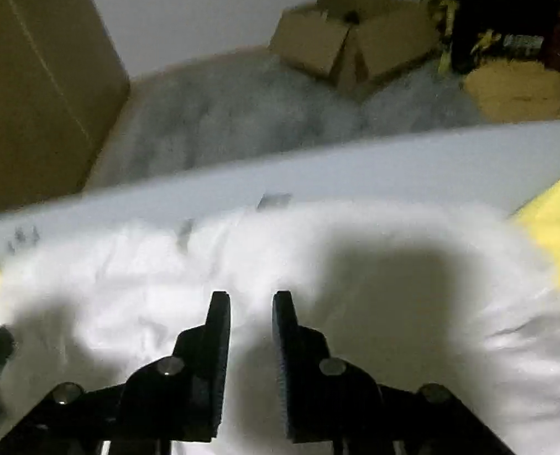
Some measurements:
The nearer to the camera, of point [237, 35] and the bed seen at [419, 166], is the bed seen at [419, 166].
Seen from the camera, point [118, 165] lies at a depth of 1.25 m.
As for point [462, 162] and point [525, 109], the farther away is point [525, 109].
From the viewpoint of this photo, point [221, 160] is 1.16 m away.
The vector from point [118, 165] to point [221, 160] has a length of 0.46 m.
